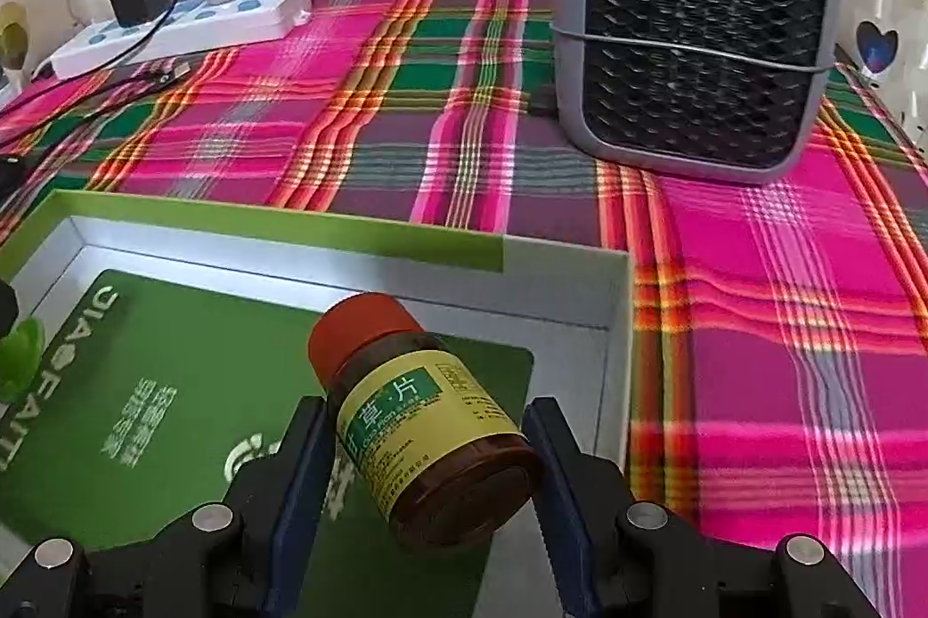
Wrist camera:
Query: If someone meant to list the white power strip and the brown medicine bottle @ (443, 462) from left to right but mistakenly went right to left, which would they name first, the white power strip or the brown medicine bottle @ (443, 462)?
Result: the brown medicine bottle
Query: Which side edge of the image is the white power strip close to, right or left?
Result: left
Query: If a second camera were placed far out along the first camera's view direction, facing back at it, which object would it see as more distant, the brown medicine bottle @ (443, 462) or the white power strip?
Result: the brown medicine bottle
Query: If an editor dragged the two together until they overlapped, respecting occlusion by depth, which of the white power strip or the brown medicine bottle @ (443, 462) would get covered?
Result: the white power strip
